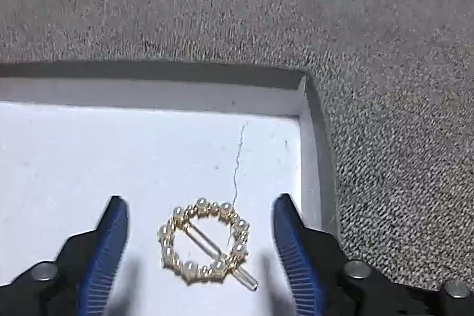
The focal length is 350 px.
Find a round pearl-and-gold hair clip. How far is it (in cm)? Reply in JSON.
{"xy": [224, 263], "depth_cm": 14.3}
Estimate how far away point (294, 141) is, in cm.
19.3
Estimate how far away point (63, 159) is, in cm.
20.0
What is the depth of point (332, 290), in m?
0.068
